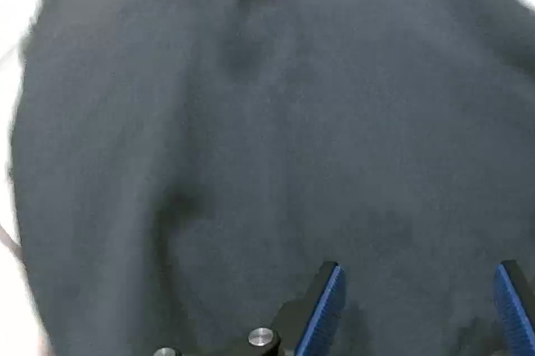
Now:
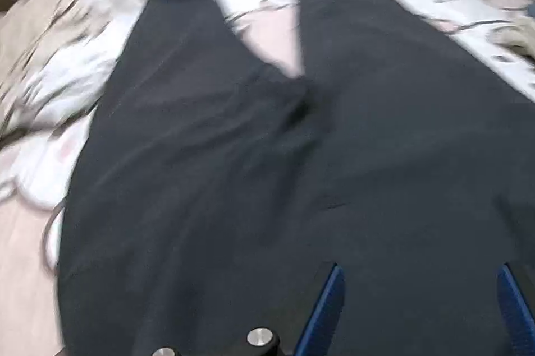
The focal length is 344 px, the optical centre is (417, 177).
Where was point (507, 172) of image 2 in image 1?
[481, 51]
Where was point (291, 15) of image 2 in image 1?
out of view
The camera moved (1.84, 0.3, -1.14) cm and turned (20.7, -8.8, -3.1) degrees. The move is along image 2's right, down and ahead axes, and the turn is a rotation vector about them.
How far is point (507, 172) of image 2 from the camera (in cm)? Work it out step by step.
In image 1: (481, 51)
Lens distortion: too large to triangulate
Depth by eye ≈ 25.6 cm
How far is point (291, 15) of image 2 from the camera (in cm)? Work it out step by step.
In image 1: out of view, so can't triangulate
Depth by eye ≈ 47.4 cm
